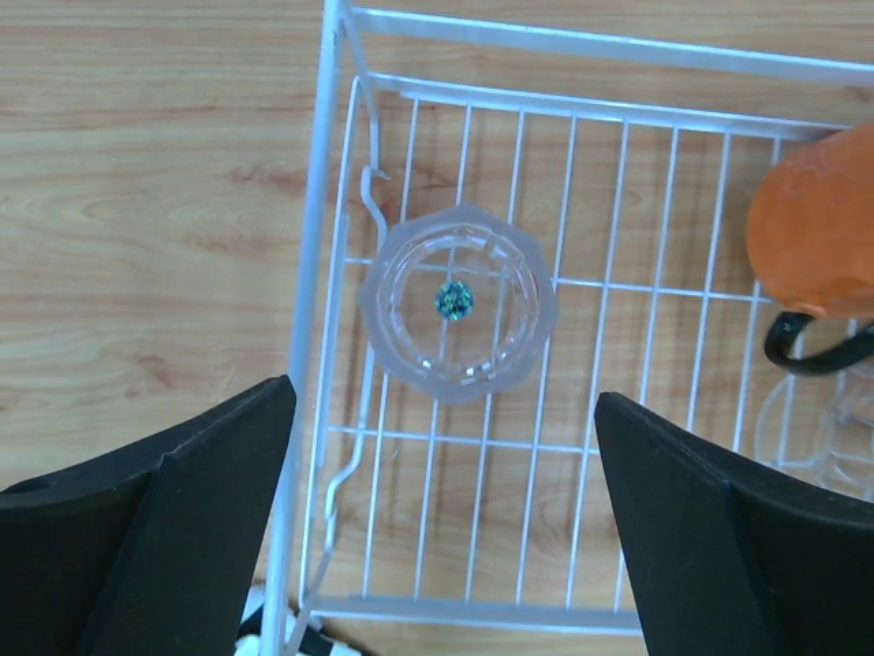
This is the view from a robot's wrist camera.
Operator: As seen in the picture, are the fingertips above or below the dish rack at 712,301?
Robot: below
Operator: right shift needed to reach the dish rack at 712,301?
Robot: yep
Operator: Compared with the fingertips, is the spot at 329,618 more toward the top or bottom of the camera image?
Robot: bottom
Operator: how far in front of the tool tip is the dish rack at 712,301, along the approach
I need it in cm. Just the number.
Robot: 13.9
